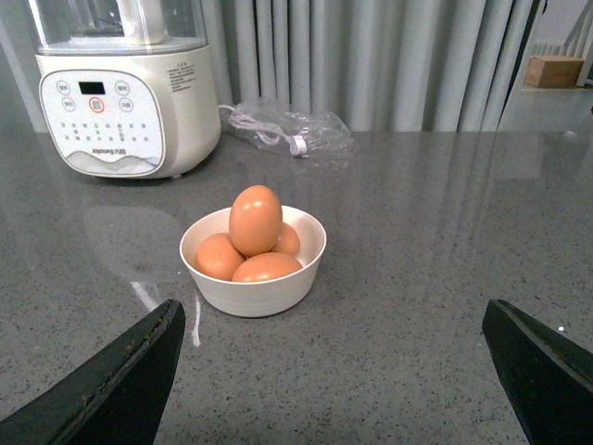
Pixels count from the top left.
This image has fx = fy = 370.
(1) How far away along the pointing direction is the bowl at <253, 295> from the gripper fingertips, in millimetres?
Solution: Around 124 millimetres
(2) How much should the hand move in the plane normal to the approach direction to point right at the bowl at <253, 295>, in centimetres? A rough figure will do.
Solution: 4 centimetres left; 10 centimetres down
